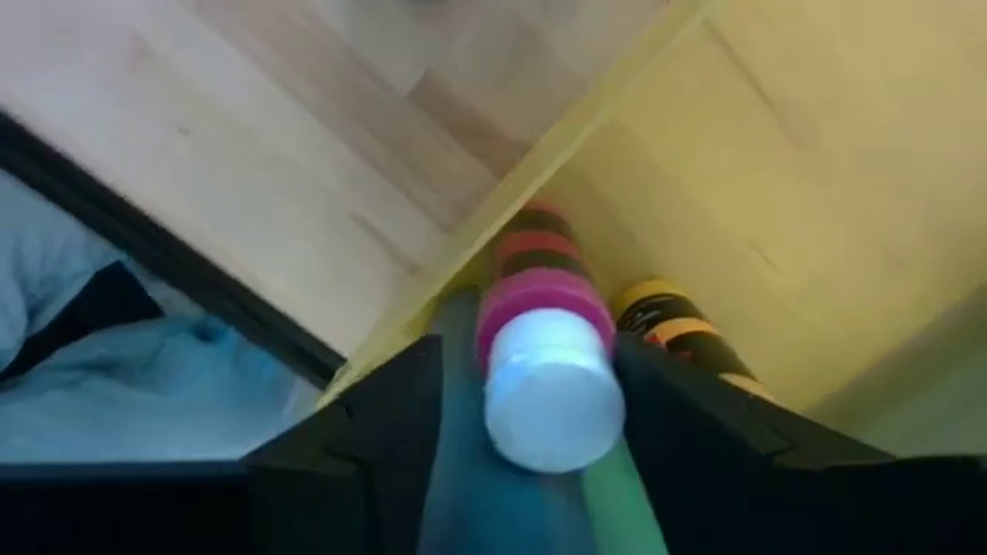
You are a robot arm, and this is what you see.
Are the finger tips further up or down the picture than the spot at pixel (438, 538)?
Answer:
In the picture, the finger tips appear further up.
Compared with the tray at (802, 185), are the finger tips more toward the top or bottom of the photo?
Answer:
The finger tips are closer to the bottom edge than the tray at (802, 185).
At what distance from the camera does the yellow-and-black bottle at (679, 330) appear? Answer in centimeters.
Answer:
Roughly 15.8 cm from the viewpoint.
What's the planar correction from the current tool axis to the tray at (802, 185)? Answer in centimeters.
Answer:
About 10.2 cm to the right and 2.2 cm up.
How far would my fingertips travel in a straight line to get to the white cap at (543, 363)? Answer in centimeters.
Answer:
approx 1.6 cm
